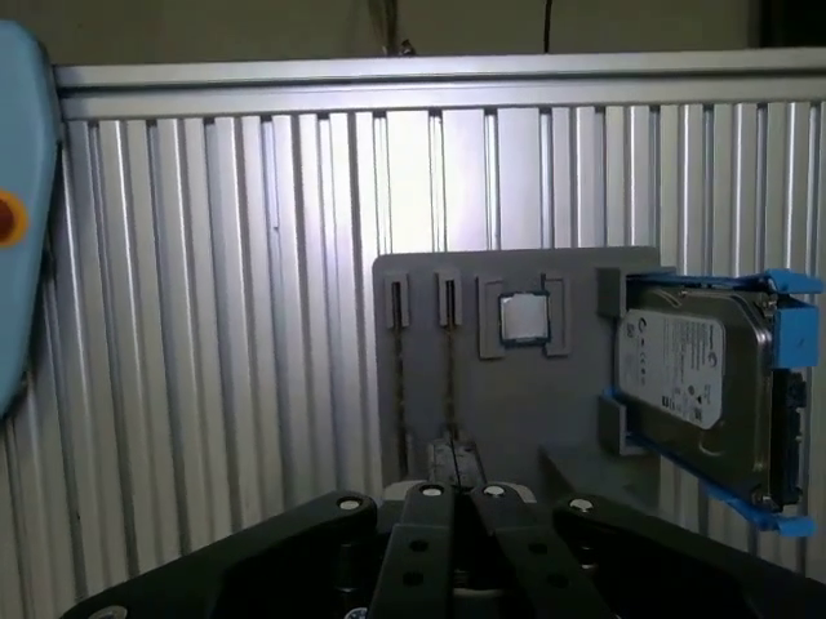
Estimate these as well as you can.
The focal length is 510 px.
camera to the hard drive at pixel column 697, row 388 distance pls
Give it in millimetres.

Approximately 269 mm.

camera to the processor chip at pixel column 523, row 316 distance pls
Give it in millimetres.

Approximately 352 mm.

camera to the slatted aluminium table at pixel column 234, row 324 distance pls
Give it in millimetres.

Approximately 366 mm.

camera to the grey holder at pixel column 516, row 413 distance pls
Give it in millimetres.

Approximately 369 mm.

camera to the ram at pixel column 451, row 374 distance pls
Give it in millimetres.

Approximately 362 mm.

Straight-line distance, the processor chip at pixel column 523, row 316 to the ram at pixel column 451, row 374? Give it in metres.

My estimate is 0.065 m.

